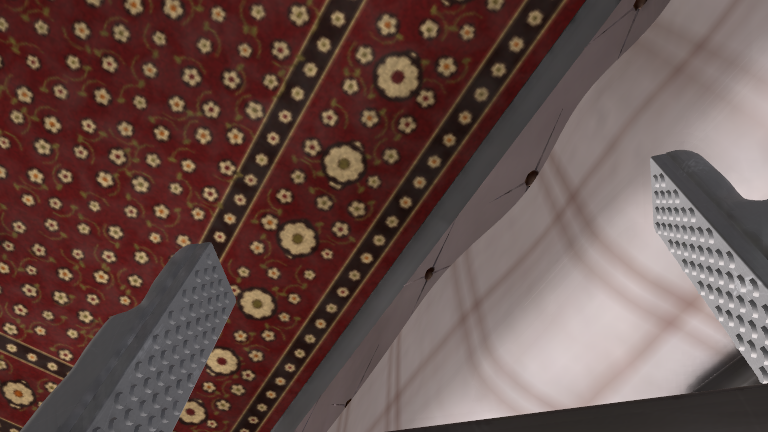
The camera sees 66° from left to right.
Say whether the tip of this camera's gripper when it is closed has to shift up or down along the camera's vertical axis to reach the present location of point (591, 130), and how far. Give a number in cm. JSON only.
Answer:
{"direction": "up", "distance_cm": 7.6}

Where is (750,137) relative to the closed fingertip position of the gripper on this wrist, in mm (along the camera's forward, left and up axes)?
(215, -217, 53)

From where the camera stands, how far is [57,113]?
89.1cm

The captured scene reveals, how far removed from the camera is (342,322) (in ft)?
3.396

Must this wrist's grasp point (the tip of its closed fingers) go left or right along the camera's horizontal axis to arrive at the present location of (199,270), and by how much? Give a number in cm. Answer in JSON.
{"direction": "left", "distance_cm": 5.6}

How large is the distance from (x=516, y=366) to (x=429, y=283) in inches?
11.94

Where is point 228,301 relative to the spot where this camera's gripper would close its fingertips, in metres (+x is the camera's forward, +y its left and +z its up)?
(0.007, 0.052, -0.018)

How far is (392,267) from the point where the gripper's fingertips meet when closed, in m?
0.833

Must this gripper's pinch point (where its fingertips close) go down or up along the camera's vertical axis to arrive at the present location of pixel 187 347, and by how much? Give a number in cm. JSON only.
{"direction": "down", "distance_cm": 2.5}

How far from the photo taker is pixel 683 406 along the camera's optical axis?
0.059 meters

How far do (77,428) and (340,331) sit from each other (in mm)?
958

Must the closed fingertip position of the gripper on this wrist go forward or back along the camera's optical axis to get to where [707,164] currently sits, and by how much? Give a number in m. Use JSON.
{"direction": "back", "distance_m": 0.025}

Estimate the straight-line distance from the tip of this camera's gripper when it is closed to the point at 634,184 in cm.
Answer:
30.7

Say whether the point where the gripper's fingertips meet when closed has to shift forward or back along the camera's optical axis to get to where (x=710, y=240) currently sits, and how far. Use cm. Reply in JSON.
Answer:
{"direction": "back", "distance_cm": 4.4}

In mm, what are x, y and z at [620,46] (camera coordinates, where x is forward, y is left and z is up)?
(603, -241, 172)

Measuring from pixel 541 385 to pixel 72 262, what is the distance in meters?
0.859

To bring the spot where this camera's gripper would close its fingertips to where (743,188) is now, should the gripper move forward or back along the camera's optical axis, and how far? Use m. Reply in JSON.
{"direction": "forward", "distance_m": 0.223}

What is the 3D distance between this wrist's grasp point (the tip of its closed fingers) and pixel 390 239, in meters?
0.800

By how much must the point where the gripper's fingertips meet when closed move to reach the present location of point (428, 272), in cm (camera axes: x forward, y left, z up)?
(62.4, -4.8, -6.9)

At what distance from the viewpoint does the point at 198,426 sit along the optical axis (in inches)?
46.42
